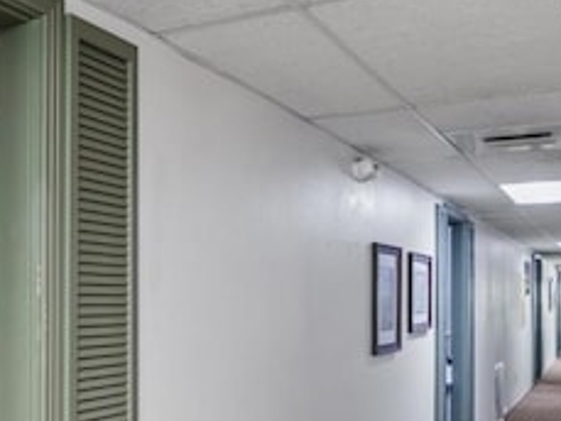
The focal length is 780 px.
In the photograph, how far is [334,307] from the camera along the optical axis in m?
4.36

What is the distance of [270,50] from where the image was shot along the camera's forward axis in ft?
9.33

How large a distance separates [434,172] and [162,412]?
3.56 metres

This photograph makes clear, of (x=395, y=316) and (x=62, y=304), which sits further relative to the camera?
(x=395, y=316)

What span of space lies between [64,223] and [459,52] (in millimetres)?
1584

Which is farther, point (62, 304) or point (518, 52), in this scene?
point (518, 52)

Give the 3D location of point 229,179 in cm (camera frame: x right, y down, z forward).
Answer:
(-21, -12, 314)

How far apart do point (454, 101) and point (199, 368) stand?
1.67 meters

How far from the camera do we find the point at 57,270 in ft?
6.64

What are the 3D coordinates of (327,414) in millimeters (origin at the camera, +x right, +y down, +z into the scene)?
(231, 1080, 4189)

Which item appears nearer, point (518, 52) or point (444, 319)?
point (518, 52)

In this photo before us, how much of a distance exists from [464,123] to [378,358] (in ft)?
5.67

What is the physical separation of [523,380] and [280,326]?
11299mm

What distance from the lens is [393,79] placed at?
329 centimetres

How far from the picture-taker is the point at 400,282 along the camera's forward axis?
18.4 ft

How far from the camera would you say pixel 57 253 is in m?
2.03

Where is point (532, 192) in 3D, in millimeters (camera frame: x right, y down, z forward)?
(1889, -107, 6773)

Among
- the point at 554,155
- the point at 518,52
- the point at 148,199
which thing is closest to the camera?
the point at 148,199

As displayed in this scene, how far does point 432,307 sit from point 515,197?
1157 millimetres

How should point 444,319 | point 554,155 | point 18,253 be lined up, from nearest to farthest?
point 18,253
point 554,155
point 444,319

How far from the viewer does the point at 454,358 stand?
8.23 m

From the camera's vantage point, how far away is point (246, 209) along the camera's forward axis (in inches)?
129

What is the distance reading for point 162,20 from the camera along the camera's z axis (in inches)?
97.5
